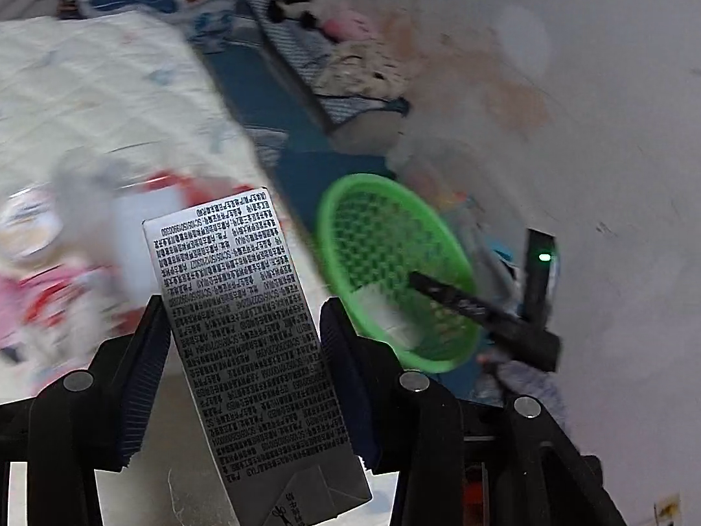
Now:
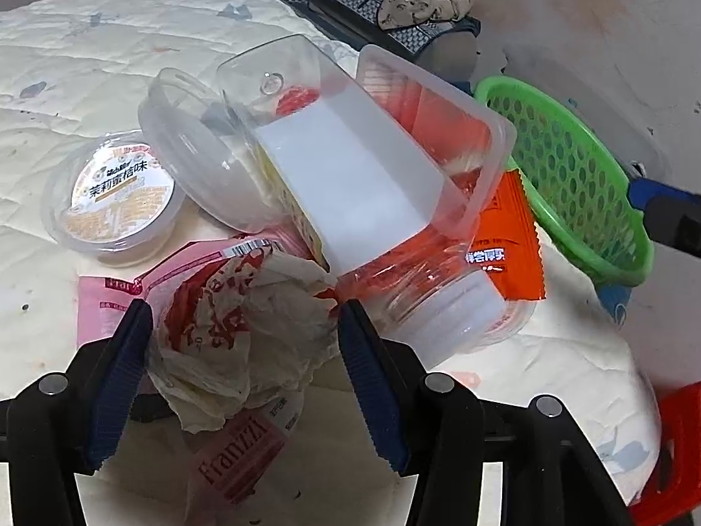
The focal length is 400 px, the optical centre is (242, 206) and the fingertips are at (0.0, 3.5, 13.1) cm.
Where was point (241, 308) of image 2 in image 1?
[63, 313]
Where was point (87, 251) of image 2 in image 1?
[0, 255]
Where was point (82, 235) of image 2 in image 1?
out of view
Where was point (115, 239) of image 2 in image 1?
[17, 253]
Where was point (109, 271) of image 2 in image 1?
[11, 271]
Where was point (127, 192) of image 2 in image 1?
[31, 226]
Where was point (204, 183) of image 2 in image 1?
[79, 231]
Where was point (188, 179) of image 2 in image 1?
[70, 226]
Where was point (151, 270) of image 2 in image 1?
[33, 276]
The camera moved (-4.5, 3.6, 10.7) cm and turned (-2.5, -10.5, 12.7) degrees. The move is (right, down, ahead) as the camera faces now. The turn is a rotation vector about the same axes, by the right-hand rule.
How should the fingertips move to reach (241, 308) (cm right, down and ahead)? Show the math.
Same point in image 1: (63, 313)
Lens distortion: too large to triangulate
Depth ≈ 10.9 cm
Right of the camera = (x - centre x) * depth / focal length = (241 - 242) * 10.9 / 400 = 0.0 cm
Down from the camera = (y - centre y) * depth / focal length = (308 - 206) * 10.9 / 400 = 2.8 cm
From the fingertips = (right, down, depth) - fingertips = (0.0, 2.8, 10.9) - (0.0, 3.5, 13.1) = (0.0, -0.7, -2.2) cm
Between the fingers? maybe
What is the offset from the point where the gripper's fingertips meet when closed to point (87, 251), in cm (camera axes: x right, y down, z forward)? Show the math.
Same point in image 1: (0, 255)
Lens distortion: too large to triangulate
Depth ≈ 16.2 cm
Right of the camera ≈ -6.6 cm
Down from the camera ≈ 1.9 cm
From the fingertips = (right, down, depth) - fingertips = (-6.6, 1.9, 16.2) - (0.0, 3.5, 13.1) = (-6.6, -1.6, 3.1) cm
Between the fingers? no
